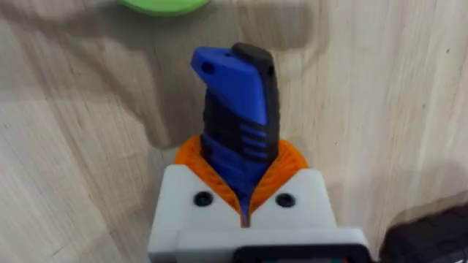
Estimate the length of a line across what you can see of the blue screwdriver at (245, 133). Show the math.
Actual size ≈ 5.0 cm
Opposite edges: (201, 139), (279, 129)
Size in pixels = √((279 - 201)² + (139 - 129)²) = 79 px
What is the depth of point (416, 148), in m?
0.295
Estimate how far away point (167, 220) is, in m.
0.126
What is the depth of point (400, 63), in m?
0.243
